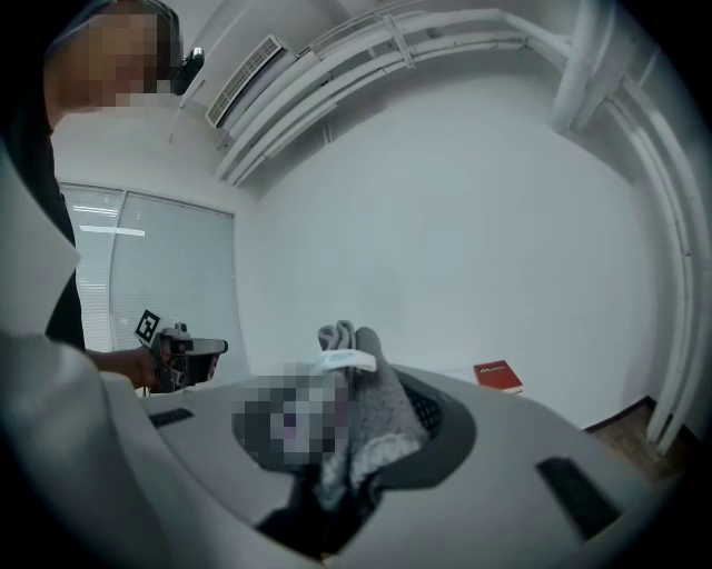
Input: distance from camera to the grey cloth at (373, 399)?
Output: approx. 54 millimeters
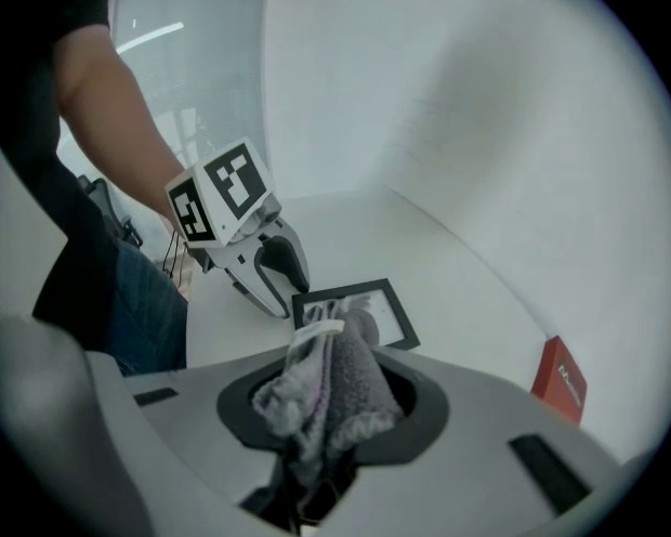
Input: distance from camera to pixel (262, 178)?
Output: approx. 142 millimeters
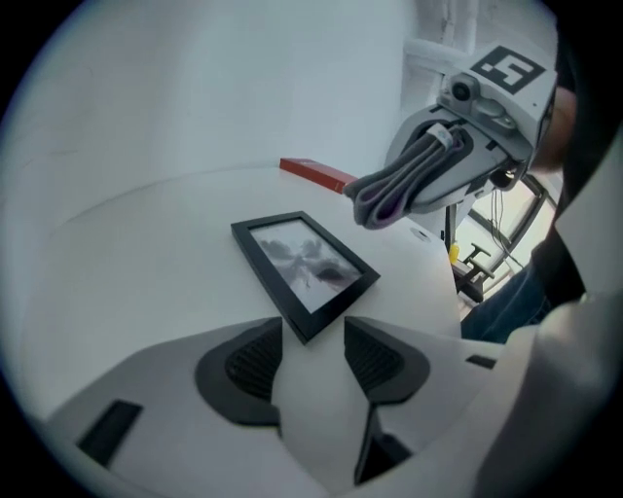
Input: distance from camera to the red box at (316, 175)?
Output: approx. 417 millimeters
